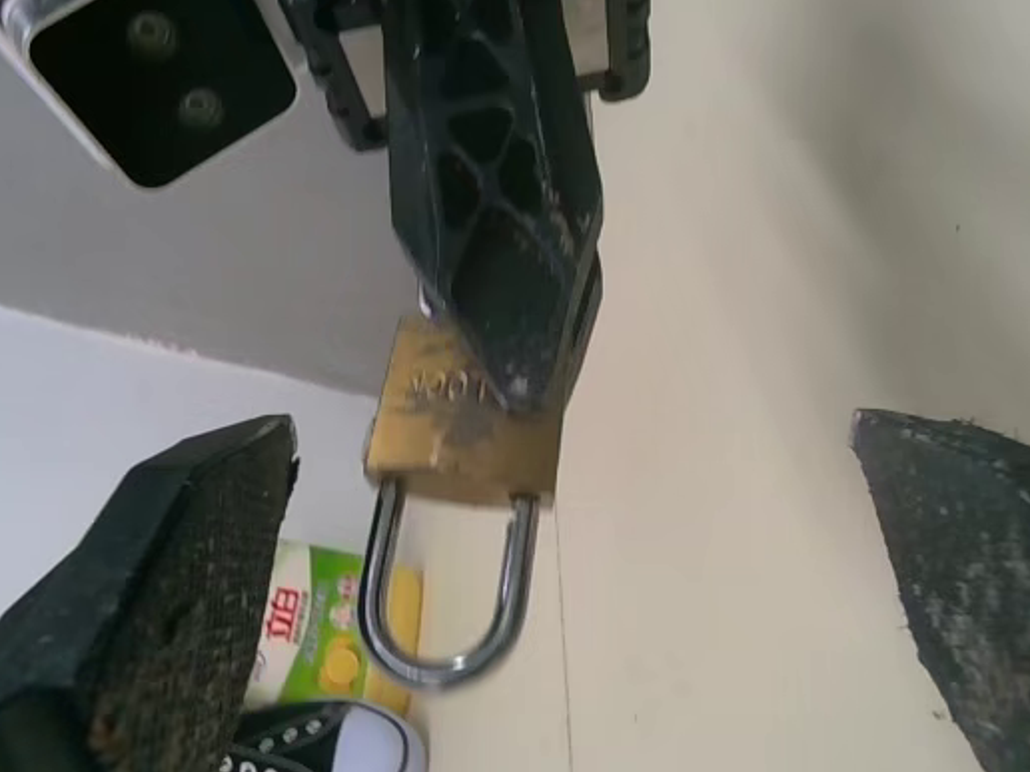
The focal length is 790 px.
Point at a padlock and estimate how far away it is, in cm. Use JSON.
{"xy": [444, 441], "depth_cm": 9.4}
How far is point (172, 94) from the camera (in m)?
0.15
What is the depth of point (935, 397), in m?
0.20
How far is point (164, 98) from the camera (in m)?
0.15
